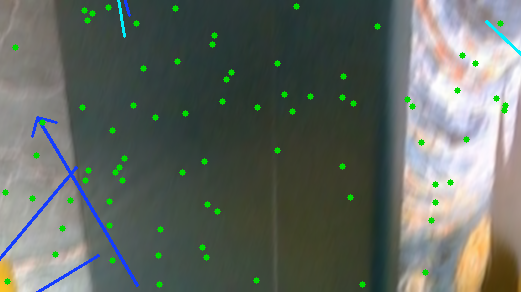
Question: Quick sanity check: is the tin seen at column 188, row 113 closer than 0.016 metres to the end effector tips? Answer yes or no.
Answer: No

